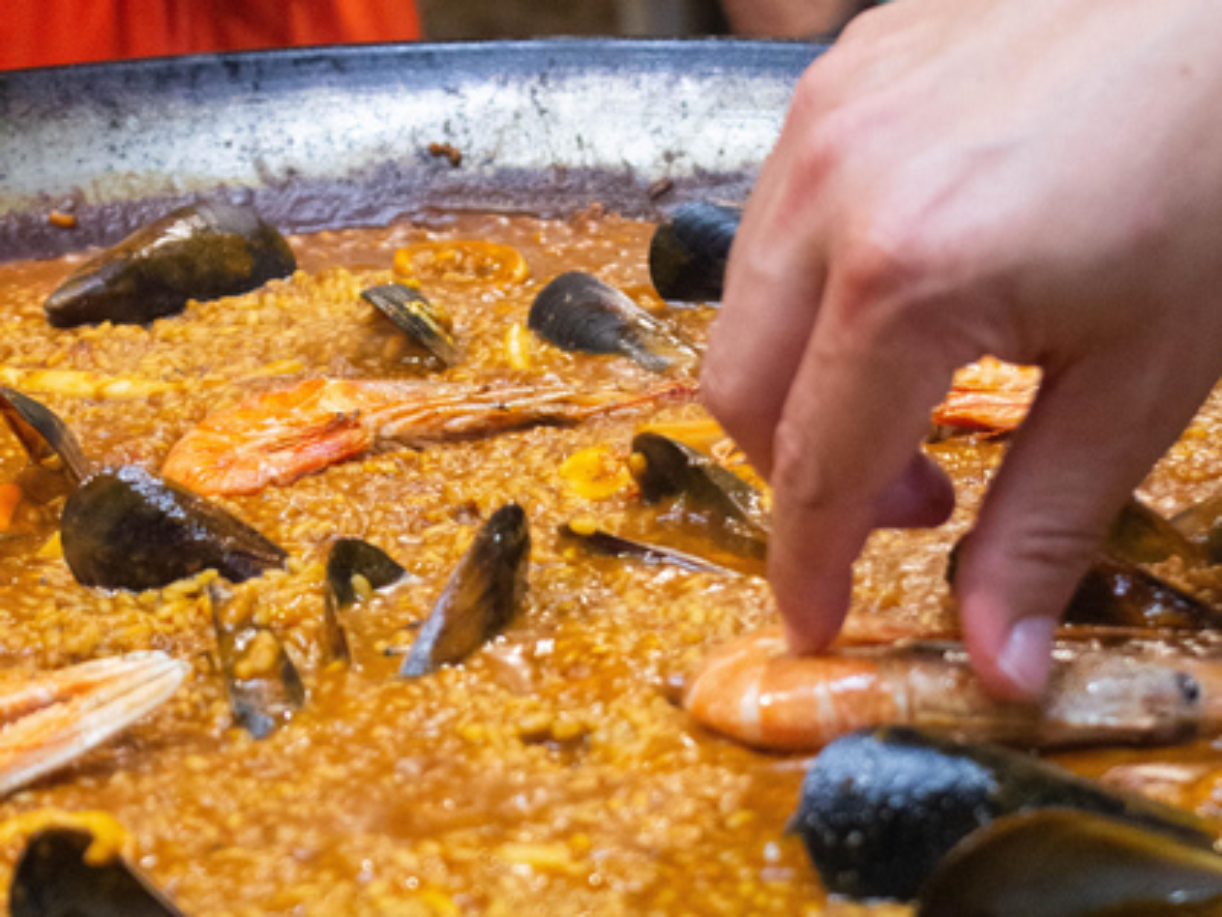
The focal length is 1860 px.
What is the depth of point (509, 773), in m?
0.386
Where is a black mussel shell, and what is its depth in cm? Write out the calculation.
Location: (936, 805)
Edges: (793, 816), (1197, 819)
Size in the image = sqrt((1197 - 793)^2 + (819 - 816)^2) = 404 px
Actual size ≈ 7.4 cm
Depth = focal length * actual size / size in the image = 1860 * 7.4 / 404 = 34.1 cm
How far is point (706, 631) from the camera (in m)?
0.429
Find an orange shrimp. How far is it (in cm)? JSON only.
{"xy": [956, 695], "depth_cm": 36.8}
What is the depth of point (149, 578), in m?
0.456
